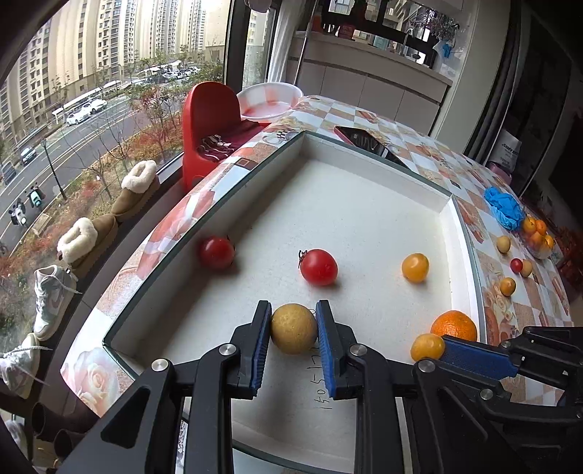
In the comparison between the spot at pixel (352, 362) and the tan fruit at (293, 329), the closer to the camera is the spot at pixel (352, 362).
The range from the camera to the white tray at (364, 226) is 20.2cm.
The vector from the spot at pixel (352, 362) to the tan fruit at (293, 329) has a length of 3.6cm.
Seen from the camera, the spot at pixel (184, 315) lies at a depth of 12.1cm.
